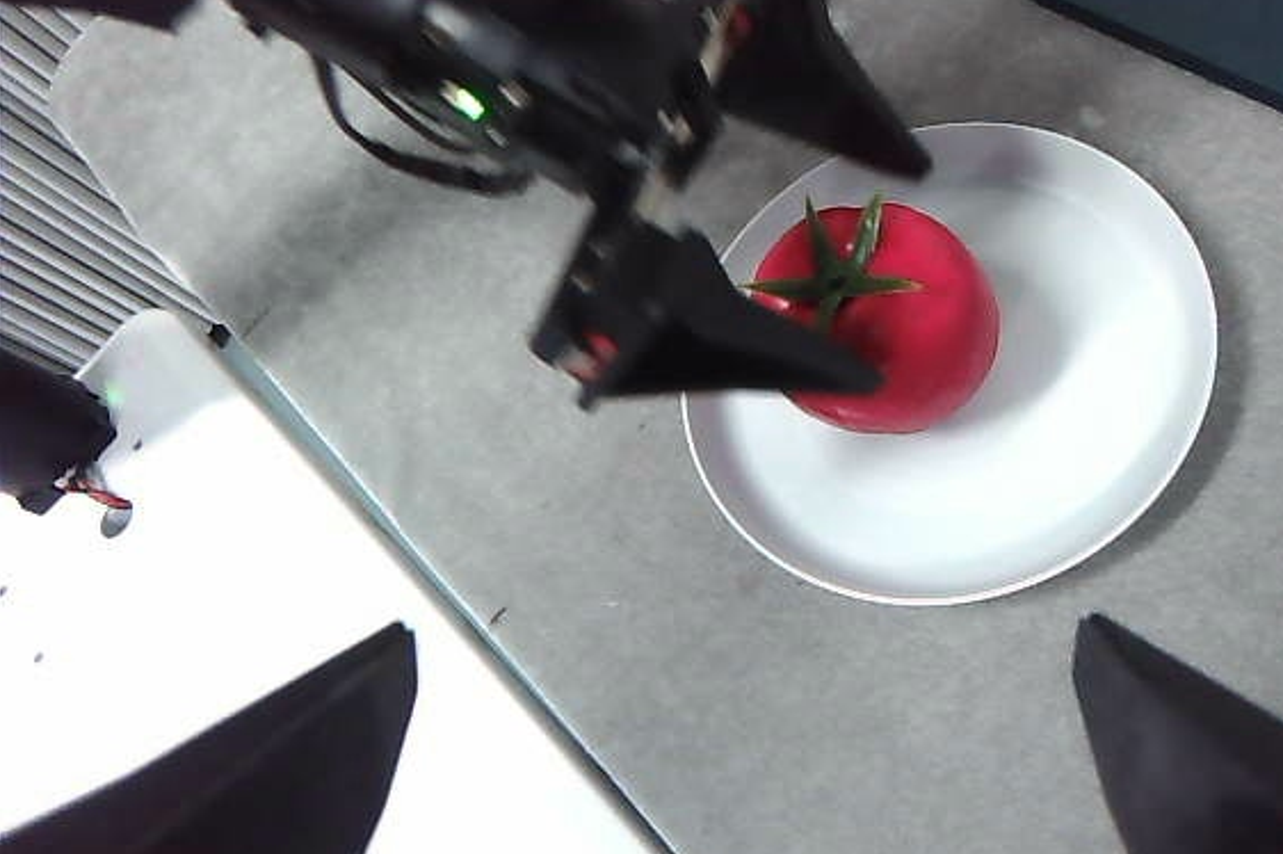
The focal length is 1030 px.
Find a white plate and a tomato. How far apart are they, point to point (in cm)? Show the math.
White plate: pixel (980, 508), depth ≈ 34.8 cm
Tomato: pixel (882, 279), depth ≈ 33.0 cm
Gap in the image plane ≈ 8.3 cm
Depth gap = 34.8 − 33.0 = 1.8 cm
Straight-line distance = √(gap in the image plane² + depth gap²) = √(8.3² + 1.8²) = 8.5 cm
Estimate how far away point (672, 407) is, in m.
0.409
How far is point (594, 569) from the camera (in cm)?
39.3
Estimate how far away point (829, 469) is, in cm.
37.2
